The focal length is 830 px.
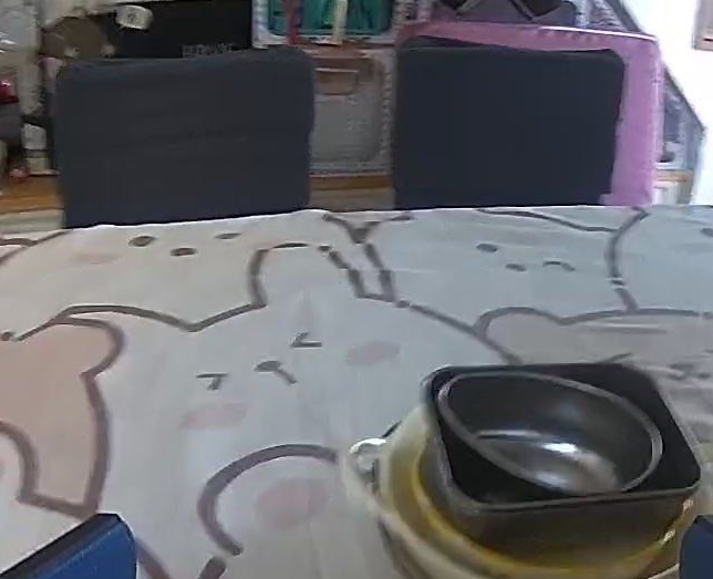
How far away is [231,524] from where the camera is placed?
1.537ft

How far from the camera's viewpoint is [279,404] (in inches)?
22.63

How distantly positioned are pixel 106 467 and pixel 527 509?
28.1cm

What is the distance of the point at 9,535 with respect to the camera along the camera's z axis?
44.7 cm

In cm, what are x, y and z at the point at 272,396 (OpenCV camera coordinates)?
(-6.0, 7.6, 58.6)

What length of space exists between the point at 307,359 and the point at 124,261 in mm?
246

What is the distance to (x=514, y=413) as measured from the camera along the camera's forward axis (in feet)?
1.421

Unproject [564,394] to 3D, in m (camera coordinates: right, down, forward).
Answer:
(0.112, 0.057, 0.434)

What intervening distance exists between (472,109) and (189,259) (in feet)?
2.228

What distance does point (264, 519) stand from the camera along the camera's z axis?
1.547ft

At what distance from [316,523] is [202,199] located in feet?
2.687

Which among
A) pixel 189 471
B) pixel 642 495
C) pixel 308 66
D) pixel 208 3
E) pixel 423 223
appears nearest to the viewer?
pixel 642 495

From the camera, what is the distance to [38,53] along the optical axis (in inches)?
85.55

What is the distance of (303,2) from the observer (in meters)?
2.151

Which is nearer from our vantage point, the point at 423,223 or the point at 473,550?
the point at 473,550

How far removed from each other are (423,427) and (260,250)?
383 mm

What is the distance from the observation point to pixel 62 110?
109.3cm

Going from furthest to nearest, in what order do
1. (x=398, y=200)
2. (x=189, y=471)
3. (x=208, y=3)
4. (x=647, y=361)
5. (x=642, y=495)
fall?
(x=208, y=3) → (x=398, y=200) → (x=647, y=361) → (x=189, y=471) → (x=642, y=495)

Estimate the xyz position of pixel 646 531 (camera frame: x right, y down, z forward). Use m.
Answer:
(0.140, 0.117, 0.371)

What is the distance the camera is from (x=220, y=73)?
1.141 metres

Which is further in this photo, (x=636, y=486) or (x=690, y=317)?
(x=690, y=317)

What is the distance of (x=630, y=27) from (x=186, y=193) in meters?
1.673

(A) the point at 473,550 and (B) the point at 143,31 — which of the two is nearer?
(A) the point at 473,550
